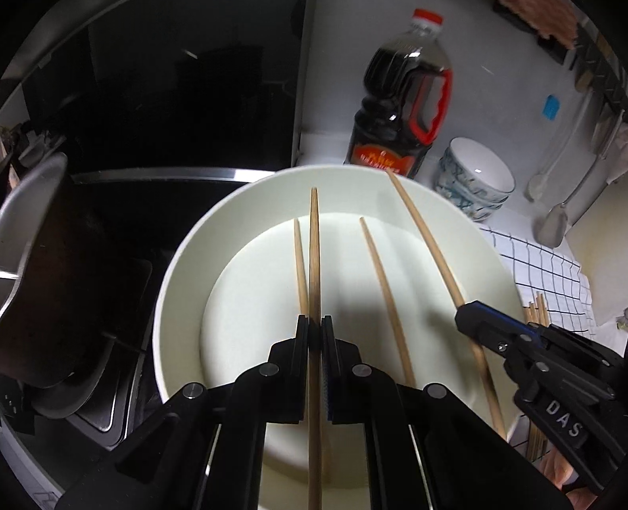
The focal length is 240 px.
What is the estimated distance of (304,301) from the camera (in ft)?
0.66

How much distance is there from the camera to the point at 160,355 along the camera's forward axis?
4.39 inches

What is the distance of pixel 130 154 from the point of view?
0.29 metres

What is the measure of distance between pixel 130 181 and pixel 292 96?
0.963ft

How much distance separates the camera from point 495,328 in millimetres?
100

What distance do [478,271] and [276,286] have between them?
0.20m

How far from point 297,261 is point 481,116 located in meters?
0.36

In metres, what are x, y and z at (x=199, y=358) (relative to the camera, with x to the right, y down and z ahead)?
(-0.089, 0.080, 0.162)

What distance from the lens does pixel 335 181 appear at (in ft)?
0.76

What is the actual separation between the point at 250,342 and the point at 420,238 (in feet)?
0.67

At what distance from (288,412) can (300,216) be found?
8.05 inches

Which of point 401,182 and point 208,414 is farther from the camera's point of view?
point 401,182

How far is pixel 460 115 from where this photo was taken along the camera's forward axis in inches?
11.02

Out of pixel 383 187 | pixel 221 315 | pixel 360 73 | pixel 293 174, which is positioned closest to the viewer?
pixel 221 315

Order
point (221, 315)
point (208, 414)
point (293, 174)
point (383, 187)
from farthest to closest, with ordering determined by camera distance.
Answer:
point (383, 187)
point (293, 174)
point (221, 315)
point (208, 414)

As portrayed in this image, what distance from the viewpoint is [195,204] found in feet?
0.94

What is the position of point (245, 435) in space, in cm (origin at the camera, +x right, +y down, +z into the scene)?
(-1.8, 4.7, 4.9)

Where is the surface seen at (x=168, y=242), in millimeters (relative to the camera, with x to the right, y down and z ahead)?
(-169, -16, 248)

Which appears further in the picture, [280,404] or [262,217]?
[262,217]

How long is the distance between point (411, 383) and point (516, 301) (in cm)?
12.3

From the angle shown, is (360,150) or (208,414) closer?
(208,414)

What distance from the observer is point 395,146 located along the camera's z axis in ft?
0.80

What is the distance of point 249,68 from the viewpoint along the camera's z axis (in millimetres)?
200
